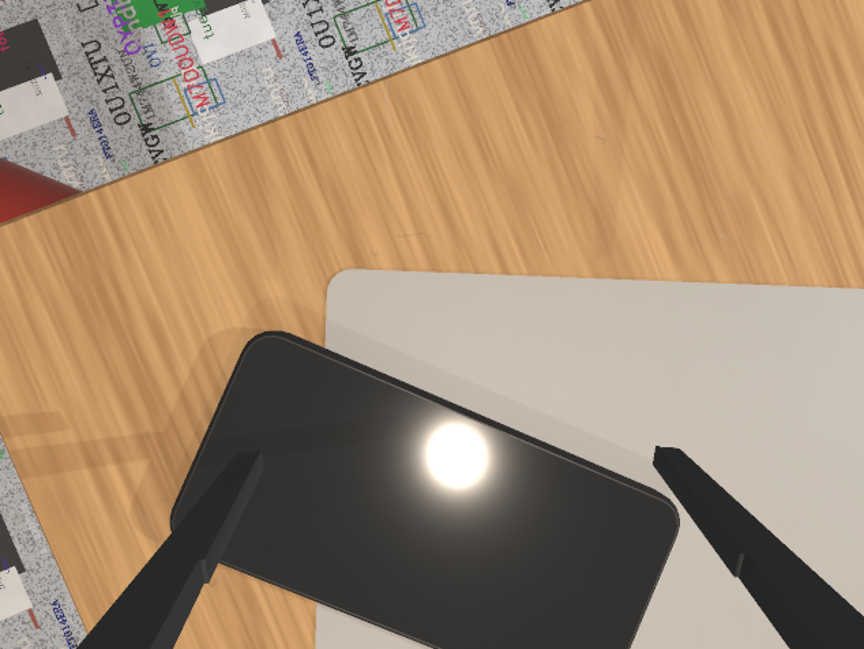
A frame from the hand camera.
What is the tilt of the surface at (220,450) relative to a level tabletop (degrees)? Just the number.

0

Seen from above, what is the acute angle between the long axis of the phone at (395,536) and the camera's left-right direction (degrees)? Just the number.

24

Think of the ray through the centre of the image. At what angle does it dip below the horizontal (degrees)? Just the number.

86

